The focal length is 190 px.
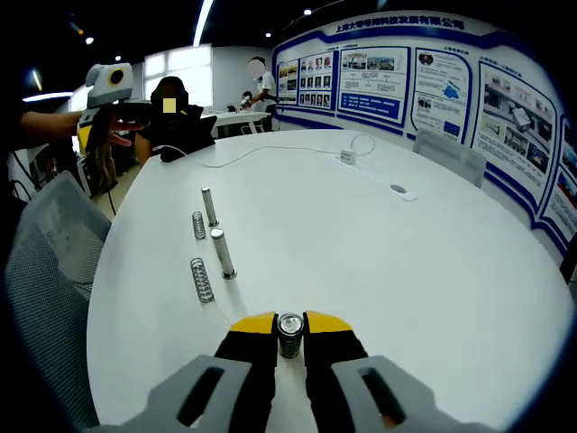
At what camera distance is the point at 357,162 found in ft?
1.663

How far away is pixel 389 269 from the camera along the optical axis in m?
0.199

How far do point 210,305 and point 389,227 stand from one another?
261mm

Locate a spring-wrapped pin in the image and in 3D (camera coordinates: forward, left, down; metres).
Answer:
(290, 335), at (0.094, 0.000, 0.063)

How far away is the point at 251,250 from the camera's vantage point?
0.726 ft

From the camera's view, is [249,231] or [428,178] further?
[428,178]

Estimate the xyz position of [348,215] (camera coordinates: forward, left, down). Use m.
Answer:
(0.288, -0.089, -0.012)

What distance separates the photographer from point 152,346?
0.361 ft

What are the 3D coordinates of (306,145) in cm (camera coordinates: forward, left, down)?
(63.2, -5.4, -27.3)

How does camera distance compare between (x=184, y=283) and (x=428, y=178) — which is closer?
(x=184, y=283)

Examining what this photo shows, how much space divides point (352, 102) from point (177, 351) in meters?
2.937

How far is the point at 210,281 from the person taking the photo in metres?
0.180

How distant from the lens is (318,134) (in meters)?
0.826

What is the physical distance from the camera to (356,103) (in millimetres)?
2154

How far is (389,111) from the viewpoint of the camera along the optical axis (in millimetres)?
1777

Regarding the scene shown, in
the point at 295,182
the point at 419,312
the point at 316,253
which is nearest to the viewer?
the point at 419,312

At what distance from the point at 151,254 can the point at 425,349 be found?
0.333m

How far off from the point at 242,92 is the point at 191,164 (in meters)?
4.423
